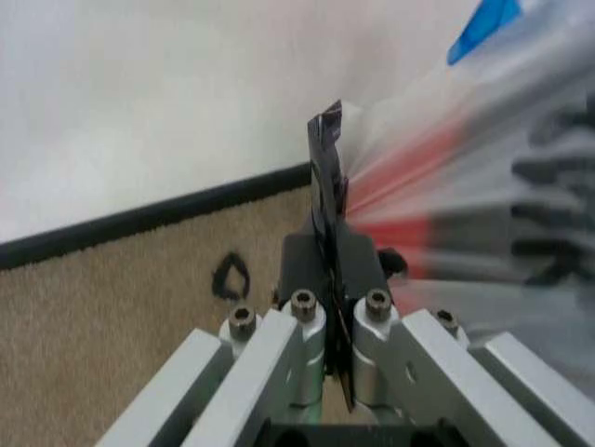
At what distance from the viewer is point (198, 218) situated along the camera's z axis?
1.777 ft

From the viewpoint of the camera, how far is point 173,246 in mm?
518

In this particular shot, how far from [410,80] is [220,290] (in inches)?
16.06

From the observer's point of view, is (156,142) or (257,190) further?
(257,190)

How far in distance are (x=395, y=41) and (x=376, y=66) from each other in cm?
3.5

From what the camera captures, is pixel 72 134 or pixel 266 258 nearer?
pixel 72 134

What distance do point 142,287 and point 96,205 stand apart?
0.386 feet

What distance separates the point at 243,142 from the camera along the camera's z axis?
0.458m

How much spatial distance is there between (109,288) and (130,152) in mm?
189

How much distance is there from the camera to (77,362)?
0.437 metres

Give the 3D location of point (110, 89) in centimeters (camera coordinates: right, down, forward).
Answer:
(-20.1, -11.0, 32.4)

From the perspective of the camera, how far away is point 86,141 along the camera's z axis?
358 millimetres

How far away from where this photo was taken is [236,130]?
1.430ft

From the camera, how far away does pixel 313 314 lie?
91 millimetres

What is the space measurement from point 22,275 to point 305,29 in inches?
19.92

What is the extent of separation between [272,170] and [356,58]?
20.1 centimetres

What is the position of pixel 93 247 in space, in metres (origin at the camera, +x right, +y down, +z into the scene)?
(-0.336, 0.027, 0.496)

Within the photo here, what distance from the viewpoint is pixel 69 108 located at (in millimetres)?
322

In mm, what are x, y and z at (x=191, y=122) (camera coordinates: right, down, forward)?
(-138, -101, 395)

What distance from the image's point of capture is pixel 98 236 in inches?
19.08

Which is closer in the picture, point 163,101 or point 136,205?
point 163,101
